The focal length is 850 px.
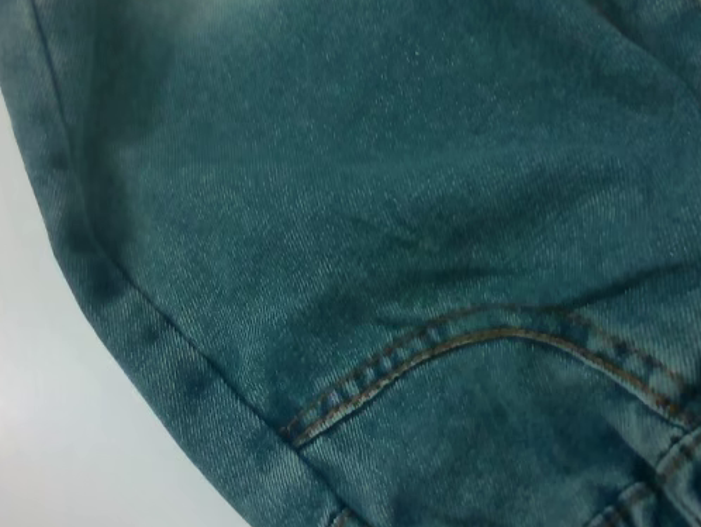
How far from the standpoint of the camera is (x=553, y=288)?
234 millimetres

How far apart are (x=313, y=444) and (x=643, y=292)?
101mm

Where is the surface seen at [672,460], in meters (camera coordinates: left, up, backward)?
(-0.081, -0.050, -0.213)

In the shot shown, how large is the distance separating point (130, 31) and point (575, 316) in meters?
0.178

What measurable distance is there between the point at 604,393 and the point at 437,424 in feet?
0.149

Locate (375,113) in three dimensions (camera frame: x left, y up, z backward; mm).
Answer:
(-8, 46, -265)

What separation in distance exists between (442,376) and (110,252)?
0.117m

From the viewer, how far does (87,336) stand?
27.7 cm

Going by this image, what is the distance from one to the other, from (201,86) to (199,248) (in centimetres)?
5.9

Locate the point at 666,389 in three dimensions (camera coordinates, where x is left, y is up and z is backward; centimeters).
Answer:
(-8.1, -3.2, -21.7)

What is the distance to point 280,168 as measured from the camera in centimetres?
26.4

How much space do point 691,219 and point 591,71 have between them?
0.052 metres

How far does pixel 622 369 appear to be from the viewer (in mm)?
221

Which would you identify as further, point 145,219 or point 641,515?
point 145,219

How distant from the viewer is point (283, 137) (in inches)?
10.65

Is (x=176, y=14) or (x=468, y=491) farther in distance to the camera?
(x=176, y=14)

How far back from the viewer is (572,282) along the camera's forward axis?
23.2 centimetres

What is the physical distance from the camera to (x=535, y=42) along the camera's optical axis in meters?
0.250

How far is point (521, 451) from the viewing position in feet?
0.736

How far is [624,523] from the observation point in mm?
215
